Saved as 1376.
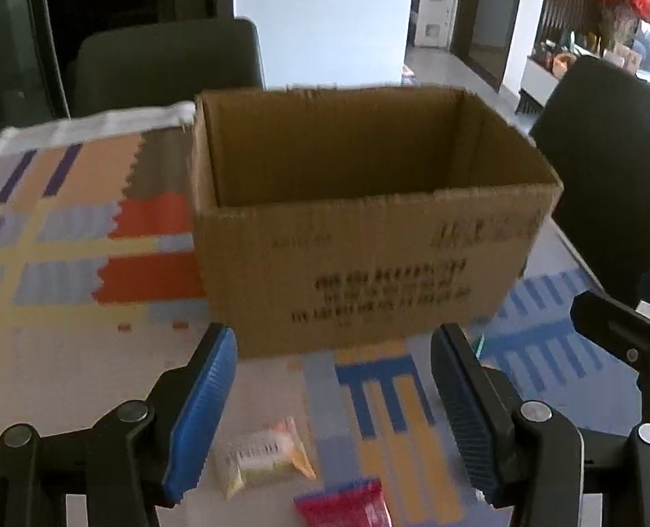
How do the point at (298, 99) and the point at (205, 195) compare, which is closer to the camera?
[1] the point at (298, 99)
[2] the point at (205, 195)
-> 2
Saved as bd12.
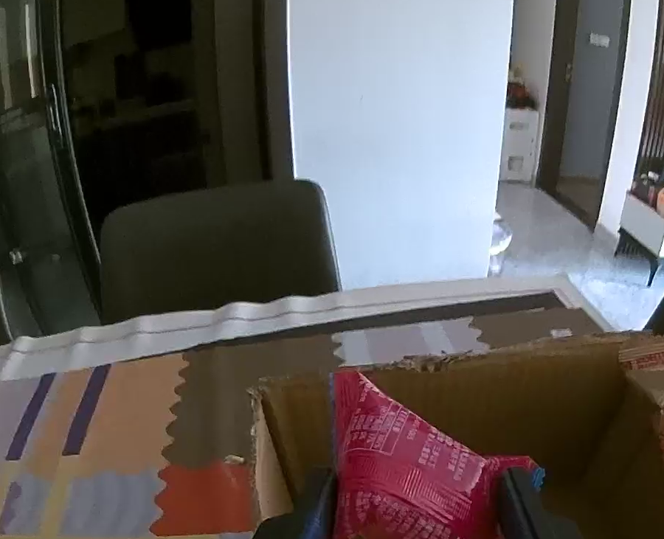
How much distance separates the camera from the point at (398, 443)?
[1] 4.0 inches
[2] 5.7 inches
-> 1
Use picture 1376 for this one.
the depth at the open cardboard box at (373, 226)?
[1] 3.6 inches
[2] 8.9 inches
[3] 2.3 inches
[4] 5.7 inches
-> 2
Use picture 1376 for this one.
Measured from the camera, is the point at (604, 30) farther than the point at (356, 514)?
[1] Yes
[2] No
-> 1
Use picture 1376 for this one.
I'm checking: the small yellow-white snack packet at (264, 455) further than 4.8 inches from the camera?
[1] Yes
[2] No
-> 1
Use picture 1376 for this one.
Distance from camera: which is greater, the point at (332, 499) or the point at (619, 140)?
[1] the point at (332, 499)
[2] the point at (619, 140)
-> 2
